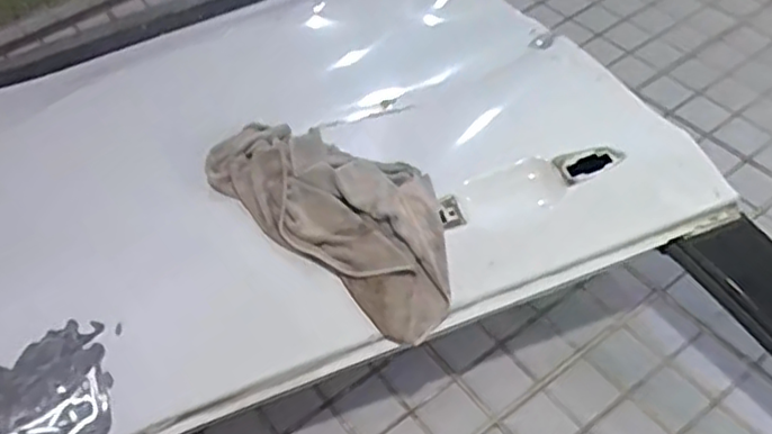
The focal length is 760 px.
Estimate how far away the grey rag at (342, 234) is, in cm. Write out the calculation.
Edge pixels: (228, 137), (442, 322)
Physical size ≈ 34.1 cm
Size in the image = √((442 - 228)² + (322 - 137)²) = 283 px
Distance = focal length × physical size / size in the image = 760 × 34.1 / 283 = 91.6 cm
